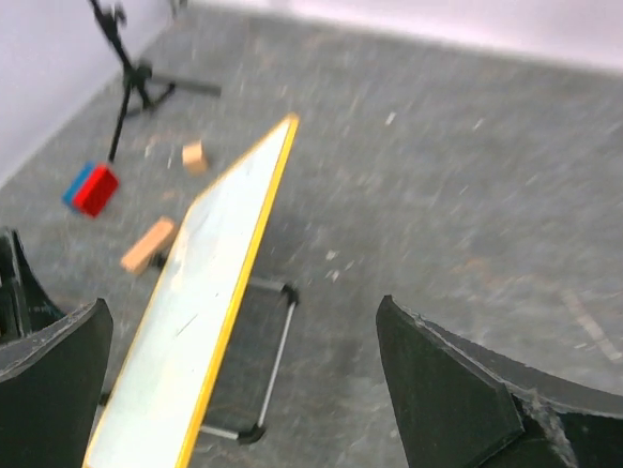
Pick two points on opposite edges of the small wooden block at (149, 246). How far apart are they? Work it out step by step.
Physical size ≈ 7.6 cm
Edges: (126, 270), (173, 223)
Size in pixels = √((173 - 126)² + (270 - 223)²) = 66 px
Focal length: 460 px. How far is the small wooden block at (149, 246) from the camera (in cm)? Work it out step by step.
Distance from the camera = focal length · physical size / size in pixels = 460 · 7.6 / 66 = 53.0 cm
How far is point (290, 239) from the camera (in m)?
0.50
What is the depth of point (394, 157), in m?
0.53
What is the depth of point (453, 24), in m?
0.60
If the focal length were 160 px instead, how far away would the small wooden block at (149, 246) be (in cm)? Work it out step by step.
Distance from the camera = focal length · physical size / size in pixels = 160 · 7.6 / 66 = 18.4 cm
